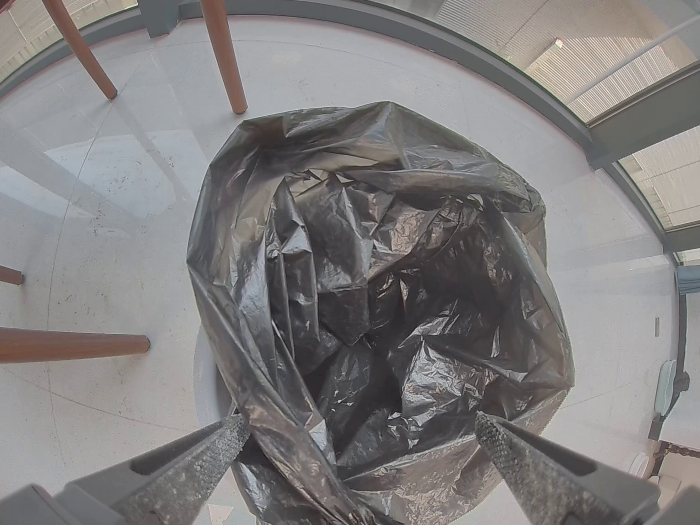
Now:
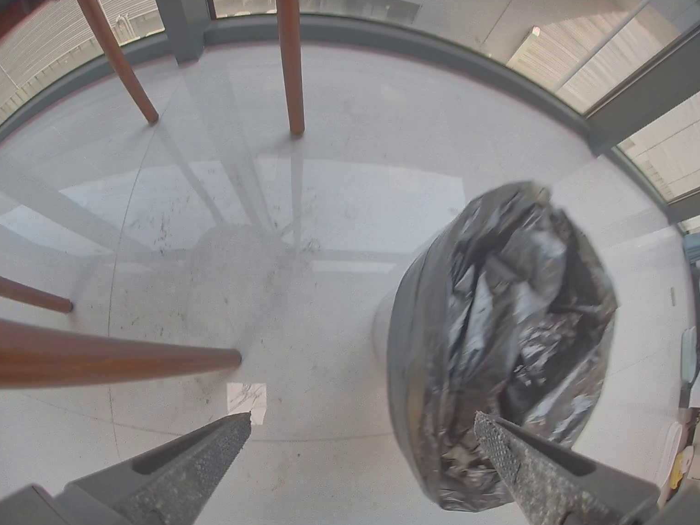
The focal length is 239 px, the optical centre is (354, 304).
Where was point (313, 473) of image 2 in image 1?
hidden
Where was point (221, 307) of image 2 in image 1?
[138, 291]
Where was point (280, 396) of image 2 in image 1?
[184, 386]
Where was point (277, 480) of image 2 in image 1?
hidden
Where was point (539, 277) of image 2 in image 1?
moved
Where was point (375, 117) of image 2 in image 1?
[332, 97]
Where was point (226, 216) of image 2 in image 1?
[154, 198]
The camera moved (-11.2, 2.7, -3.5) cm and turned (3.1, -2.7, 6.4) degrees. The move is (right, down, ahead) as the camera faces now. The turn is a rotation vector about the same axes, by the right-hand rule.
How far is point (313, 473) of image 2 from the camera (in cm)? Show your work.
Same point in image 1: hidden, so can't triangulate
Depth by eye ≈ 33.1 cm
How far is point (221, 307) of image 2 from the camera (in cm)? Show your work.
Same point in image 1: (138, 291)
Lens distortion: too large to triangulate
Depth by eye ≈ 33.7 cm
